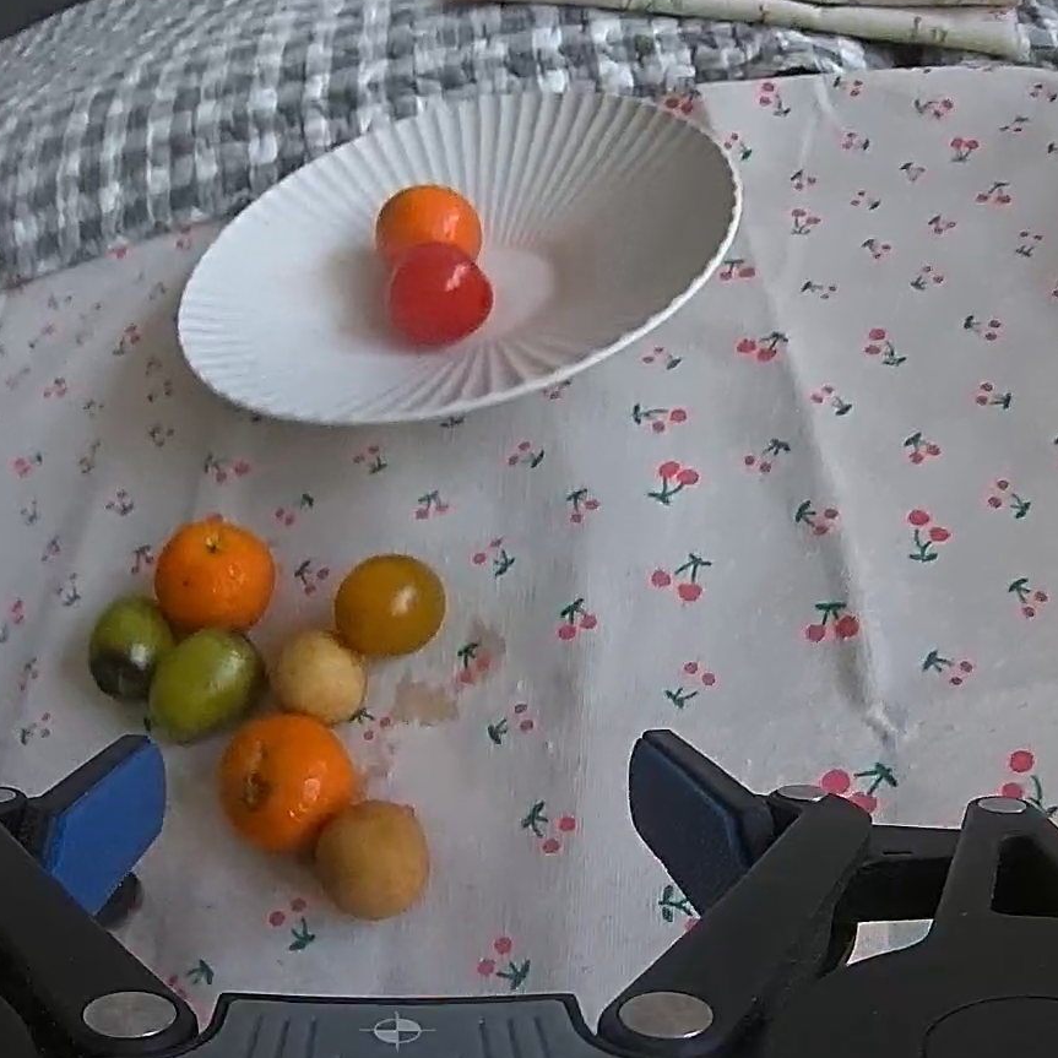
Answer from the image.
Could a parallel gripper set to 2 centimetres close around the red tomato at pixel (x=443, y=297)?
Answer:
No
